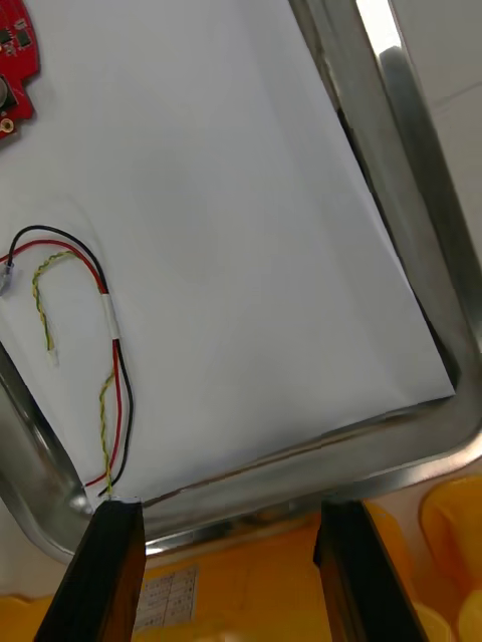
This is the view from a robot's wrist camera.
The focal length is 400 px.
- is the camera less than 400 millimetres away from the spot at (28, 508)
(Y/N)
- Y
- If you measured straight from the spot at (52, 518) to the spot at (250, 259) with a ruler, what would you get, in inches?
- 7.1 inches
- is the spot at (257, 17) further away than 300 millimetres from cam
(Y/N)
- N
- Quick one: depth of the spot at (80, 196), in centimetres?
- 19.6 centimetres
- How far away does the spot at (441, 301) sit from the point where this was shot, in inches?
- 6.8 inches
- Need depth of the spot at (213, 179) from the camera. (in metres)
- 0.187 metres
